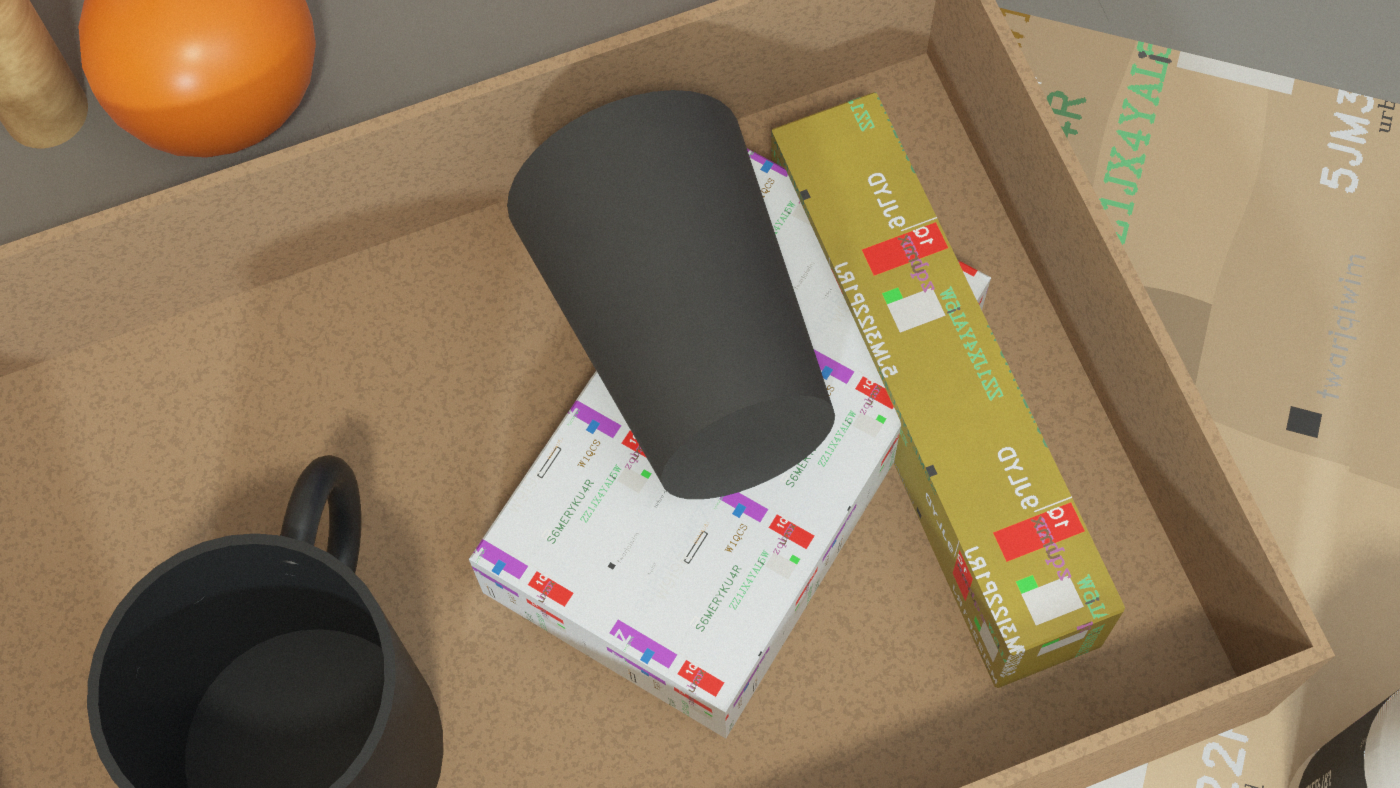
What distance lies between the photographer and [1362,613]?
63.4 centimetres

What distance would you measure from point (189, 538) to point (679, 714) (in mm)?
169

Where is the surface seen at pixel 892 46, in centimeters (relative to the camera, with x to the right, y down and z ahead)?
(6.7, -12.1, 69.4)

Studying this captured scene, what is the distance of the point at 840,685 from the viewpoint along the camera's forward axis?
625 millimetres

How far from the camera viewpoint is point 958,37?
0.667 m

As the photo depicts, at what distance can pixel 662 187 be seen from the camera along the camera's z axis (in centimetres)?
58.5

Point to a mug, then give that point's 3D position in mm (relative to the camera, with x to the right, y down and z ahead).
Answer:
(264, 664), at (-136, 85, 626)

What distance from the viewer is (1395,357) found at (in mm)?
666

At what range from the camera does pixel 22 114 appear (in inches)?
26.81

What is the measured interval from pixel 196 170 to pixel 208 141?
0.039 m

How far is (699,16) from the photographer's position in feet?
2.071

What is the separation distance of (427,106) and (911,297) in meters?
0.162

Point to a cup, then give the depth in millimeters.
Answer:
(676, 288), 573 millimeters

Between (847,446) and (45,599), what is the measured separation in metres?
0.261

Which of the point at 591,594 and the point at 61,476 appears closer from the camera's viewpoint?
the point at 591,594

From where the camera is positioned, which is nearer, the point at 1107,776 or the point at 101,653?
the point at 101,653

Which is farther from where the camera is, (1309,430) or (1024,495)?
(1309,430)

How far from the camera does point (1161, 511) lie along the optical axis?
638mm

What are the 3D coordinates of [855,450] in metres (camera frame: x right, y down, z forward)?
(0.048, 0.017, 0.612)
